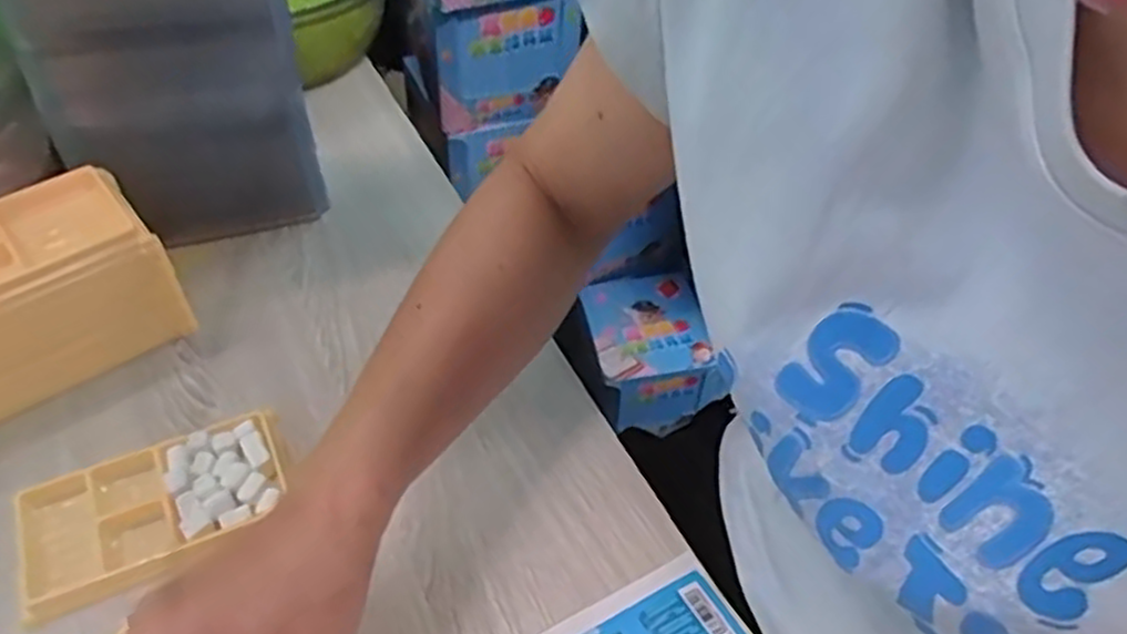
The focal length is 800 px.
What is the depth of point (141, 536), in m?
0.392
